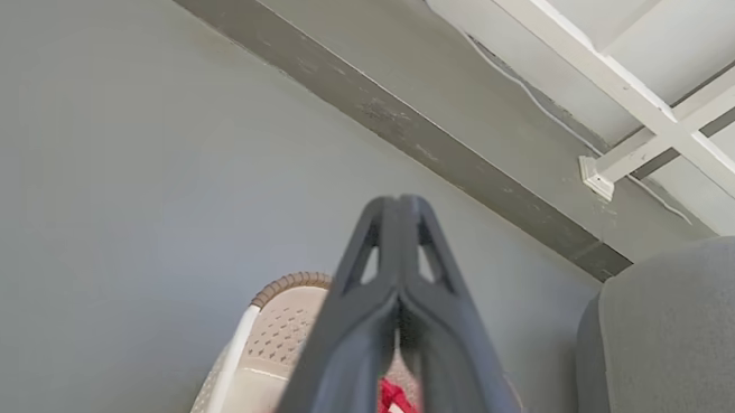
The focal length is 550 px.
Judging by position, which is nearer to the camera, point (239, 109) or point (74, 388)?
point (74, 388)

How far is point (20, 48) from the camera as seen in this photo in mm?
567

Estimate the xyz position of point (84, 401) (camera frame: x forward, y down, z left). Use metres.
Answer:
(0.446, 0.157, 0.228)

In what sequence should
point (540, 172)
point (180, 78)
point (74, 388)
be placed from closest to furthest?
point (74, 388)
point (180, 78)
point (540, 172)

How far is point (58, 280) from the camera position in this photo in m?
0.480

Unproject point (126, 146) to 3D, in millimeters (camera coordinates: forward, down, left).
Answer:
(582, -65, 257)

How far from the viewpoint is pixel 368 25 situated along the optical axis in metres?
0.842

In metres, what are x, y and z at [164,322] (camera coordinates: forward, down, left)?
(0.512, 0.108, 0.188)

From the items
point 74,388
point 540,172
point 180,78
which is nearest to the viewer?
point 74,388

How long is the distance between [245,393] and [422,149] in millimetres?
461

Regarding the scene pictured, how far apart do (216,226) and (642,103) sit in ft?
2.265

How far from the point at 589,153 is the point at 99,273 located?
35.85 inches

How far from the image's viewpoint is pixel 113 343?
1.573 ft

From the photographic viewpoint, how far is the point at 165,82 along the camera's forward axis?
0.655 metres

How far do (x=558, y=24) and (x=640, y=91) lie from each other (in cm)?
18.5

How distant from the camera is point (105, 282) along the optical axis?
1.644 ft

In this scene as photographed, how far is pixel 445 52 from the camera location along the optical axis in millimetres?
952

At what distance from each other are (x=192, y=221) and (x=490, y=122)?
0.535 m

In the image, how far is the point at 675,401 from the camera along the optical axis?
578 millimetres

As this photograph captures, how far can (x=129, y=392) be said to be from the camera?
0.467m

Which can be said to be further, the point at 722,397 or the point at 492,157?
the point at 492,157

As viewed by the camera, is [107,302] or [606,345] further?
[606,345]

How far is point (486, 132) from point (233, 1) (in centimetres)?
43.4
